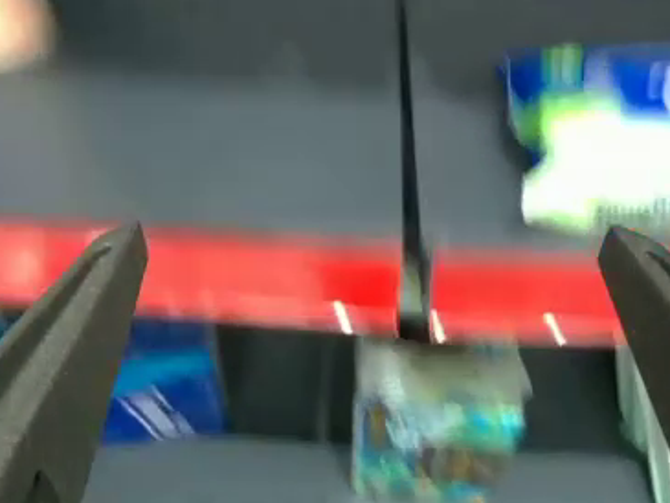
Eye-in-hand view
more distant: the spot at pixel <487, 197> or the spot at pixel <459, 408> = spot at pixel <459, 408>
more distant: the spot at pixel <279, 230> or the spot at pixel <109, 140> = spot at pixel <109, 140>
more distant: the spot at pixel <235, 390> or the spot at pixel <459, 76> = spot at pixel <235, 390>
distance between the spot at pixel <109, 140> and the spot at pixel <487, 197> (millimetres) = 218
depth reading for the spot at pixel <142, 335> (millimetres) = 583
